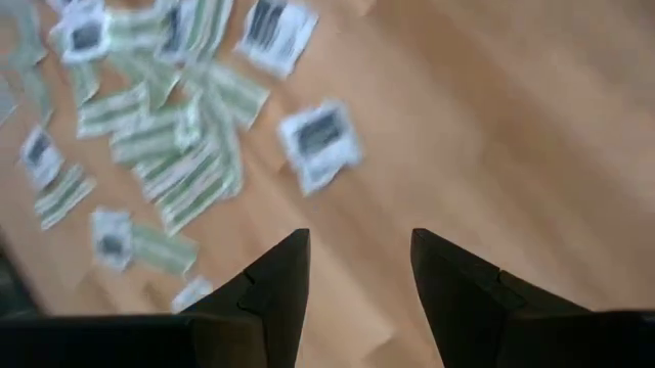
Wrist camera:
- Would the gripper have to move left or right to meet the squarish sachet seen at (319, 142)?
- From what I can see, left.
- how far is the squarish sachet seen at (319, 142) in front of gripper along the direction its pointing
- 13.4 cm more.
